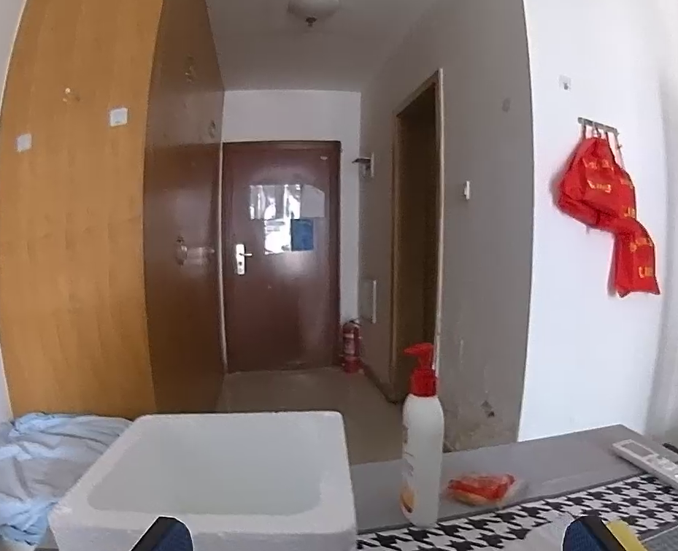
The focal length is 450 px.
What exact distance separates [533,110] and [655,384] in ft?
4.187

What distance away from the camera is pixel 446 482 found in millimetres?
521

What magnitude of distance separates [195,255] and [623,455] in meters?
2.314

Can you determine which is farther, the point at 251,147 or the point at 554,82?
the point at 251,147

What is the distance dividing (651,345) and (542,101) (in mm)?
1101

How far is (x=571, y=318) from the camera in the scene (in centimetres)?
147.8

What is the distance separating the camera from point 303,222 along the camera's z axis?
393.6 centimetres

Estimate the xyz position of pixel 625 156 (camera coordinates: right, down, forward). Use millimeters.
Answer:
(1095, -545, 1491)

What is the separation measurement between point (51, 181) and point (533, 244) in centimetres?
162.5

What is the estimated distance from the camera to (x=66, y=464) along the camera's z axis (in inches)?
39.82

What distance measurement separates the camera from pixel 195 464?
0.341m

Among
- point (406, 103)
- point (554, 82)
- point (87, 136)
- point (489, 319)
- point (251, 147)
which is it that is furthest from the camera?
point (251, 147)

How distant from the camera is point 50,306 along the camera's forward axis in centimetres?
127.8

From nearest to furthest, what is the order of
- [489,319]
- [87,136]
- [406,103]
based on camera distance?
[87,136] < [489,319] < [406,103]

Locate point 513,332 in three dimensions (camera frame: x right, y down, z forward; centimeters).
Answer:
(63.5, 19.1, 154.9)

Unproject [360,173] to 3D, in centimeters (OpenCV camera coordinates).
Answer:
(17.4, -92.0, 395.3)

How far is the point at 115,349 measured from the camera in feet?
4.352

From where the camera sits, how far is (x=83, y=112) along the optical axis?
49.81 inches

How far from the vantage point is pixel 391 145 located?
3.076m

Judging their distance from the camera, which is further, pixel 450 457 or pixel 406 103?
pixel 406 103

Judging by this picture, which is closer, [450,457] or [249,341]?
[450,457]

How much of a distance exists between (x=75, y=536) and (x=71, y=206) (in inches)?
53.84

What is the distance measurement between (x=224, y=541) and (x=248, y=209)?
3.799 meters
